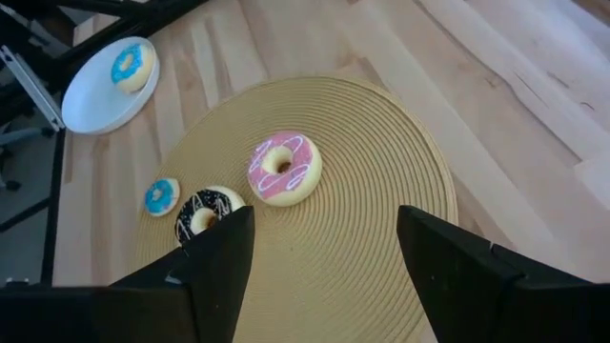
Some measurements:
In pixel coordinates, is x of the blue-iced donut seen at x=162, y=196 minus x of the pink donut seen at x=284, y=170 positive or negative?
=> Negative.
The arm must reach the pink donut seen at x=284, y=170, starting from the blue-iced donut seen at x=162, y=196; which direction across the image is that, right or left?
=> Right.
